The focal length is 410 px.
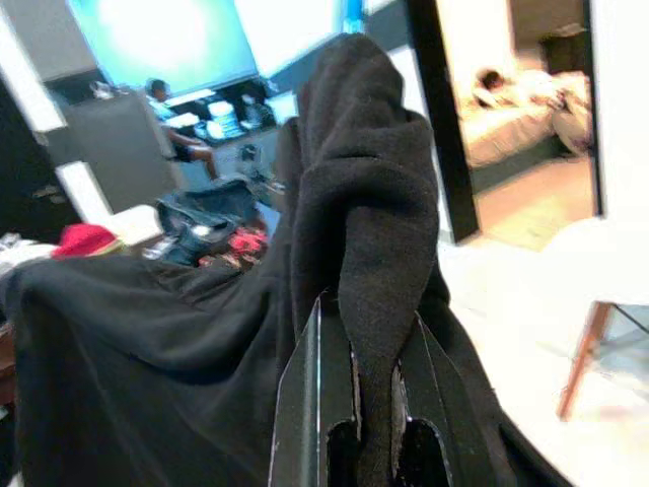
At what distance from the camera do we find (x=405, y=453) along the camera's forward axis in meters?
0.068

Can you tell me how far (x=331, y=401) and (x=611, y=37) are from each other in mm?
1190

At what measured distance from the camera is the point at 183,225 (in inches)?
40.71

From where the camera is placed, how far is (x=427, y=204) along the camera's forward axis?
91 millimetres

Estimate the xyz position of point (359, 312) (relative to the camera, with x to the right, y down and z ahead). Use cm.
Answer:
(0.7, 1.4, 7.9)

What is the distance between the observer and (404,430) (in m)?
0.066

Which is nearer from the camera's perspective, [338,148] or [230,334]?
[338,148]

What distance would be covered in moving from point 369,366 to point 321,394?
0.039ft

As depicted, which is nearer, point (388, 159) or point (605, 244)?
point (388, 159)

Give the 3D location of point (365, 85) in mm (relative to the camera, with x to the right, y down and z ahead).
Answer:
(12, -43, 116)

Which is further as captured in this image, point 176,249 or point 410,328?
point 176,249

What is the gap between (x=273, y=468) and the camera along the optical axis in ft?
0.203

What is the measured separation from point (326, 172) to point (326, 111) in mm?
37

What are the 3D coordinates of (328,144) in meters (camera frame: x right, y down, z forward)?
(0.001, -0.023, 0.100)

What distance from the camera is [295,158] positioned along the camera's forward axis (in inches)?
5.58

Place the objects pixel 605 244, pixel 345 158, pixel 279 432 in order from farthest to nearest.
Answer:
pixel 605 244 > pixel 345 158 > pixel 279 432

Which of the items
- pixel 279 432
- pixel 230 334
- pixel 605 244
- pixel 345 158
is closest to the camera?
pixel 279 432

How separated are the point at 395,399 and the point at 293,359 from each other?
0.063ft

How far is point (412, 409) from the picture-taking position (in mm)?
66

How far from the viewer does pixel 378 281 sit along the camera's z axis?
8.2 centimetres

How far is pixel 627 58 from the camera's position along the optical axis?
3.042 ft

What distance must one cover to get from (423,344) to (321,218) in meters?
0.036
